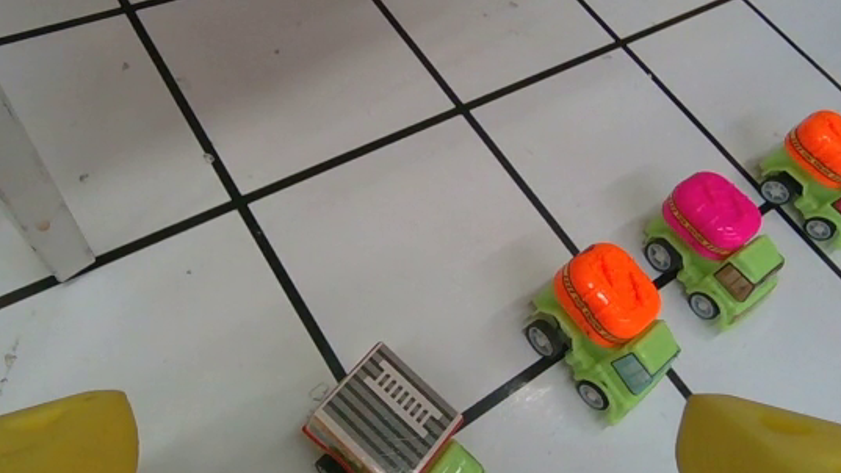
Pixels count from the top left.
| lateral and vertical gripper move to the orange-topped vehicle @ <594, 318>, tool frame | right 6 cm / down 4 cm |
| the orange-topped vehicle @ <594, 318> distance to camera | 19 cm |
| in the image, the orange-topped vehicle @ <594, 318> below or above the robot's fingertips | above |
